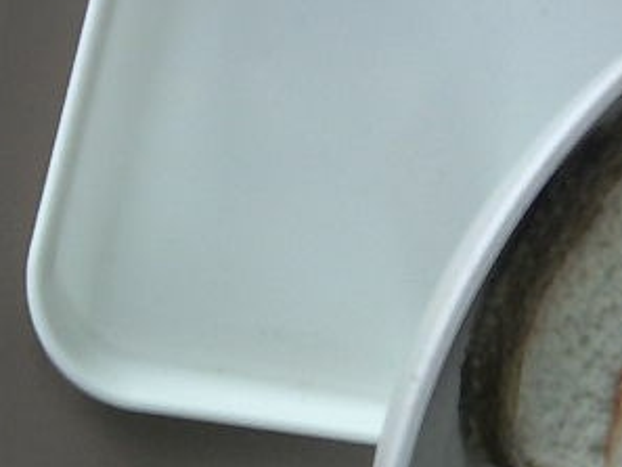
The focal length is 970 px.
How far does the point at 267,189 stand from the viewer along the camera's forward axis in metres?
0.260

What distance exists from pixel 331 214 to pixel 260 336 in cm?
3.9

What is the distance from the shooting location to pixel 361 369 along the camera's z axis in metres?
0.277

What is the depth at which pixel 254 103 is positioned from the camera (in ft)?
0.841

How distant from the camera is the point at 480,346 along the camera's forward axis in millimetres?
192

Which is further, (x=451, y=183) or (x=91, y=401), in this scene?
(x=451, y=183)

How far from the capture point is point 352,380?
27.6 centimetres

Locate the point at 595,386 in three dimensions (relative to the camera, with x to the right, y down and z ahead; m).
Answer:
(0.055, 0.030, 0.189)

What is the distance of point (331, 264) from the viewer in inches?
10.63

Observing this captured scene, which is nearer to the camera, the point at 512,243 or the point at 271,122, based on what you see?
the point at 512,243

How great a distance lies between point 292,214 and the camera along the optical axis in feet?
0.866

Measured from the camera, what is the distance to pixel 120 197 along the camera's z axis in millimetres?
246

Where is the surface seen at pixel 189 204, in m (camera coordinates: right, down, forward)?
(-0.032, -0.008, 0.253)

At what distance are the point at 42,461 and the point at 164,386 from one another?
37 millimetres

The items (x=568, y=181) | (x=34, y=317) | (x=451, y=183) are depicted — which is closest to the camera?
(x=568, y=181)

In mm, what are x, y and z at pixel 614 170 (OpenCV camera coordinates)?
(57, -12, 184)

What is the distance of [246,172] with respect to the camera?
0.257 metres

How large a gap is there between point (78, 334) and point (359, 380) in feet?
0.267

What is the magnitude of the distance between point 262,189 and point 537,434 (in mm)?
104

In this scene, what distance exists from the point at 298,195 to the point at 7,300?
8.1cm

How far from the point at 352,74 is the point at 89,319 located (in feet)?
0.316

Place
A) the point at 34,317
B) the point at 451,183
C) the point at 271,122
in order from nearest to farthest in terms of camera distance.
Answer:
the point at 34,317, the point at 271,122, the point at 451,183
